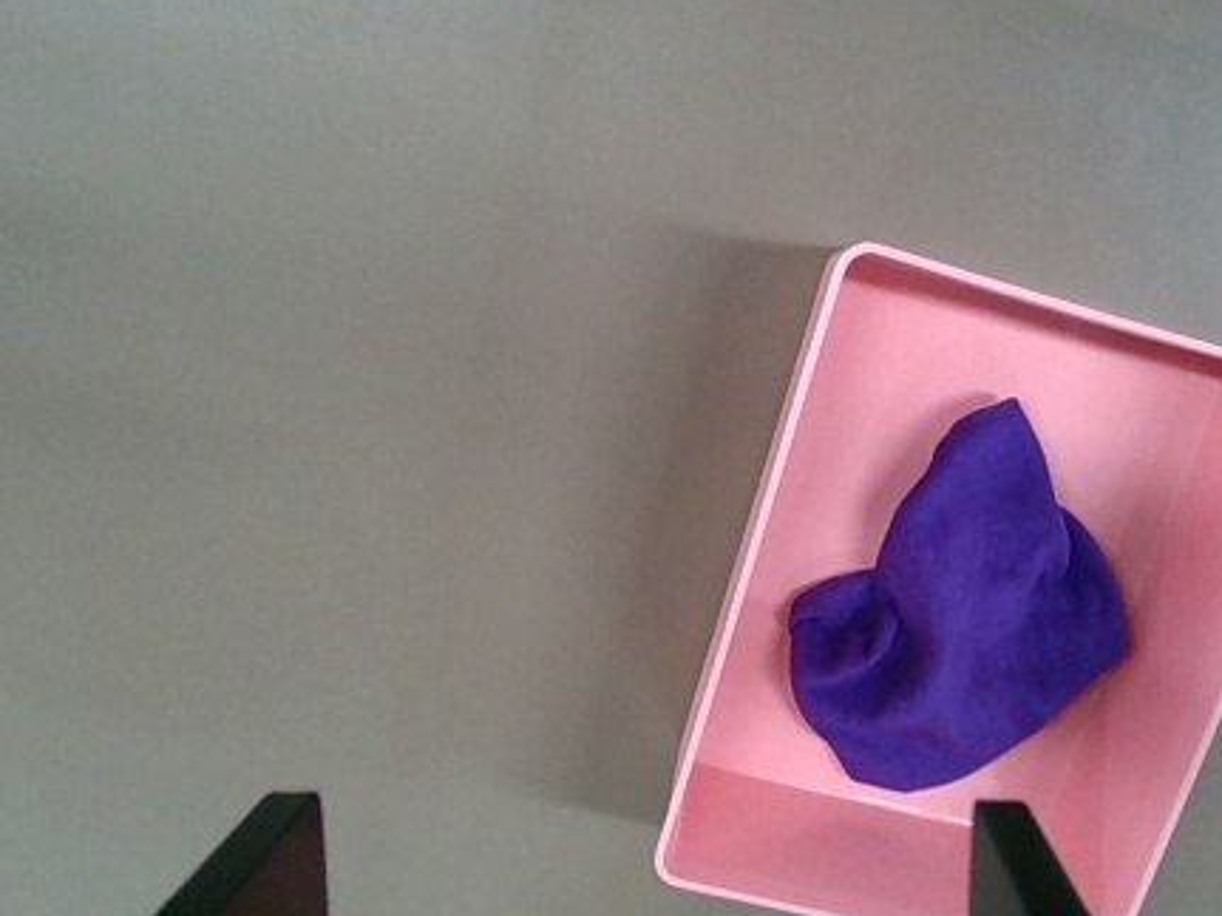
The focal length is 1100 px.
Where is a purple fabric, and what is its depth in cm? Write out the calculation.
Position in the image: (942, 653)
Opposite edges: (809, 722), (1073, 517)
Apparent size = √((1073 − 809)² + (722 − 517)²) = 334 px
True size ≈ 18.2 cm
Distance = focal length × true size / apparent size = 1100 × 18.2 / 334 = 59.9 cm
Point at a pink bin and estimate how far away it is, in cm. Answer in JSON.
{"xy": [1189, 449], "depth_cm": 59.4}
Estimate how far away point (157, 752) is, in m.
0.619
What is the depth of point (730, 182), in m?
0.551
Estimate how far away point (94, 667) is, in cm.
60.5
